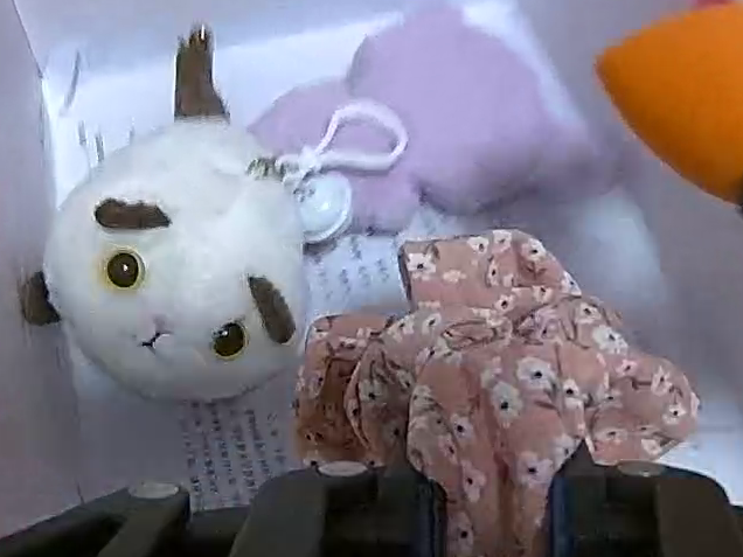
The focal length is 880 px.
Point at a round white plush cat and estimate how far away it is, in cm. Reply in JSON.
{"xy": [178, 246], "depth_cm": 20.9}
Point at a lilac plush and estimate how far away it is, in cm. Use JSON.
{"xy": [488, 140], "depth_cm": 28.5}
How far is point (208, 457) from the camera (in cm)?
24.2
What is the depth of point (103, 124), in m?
0.305
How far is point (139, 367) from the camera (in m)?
0.213
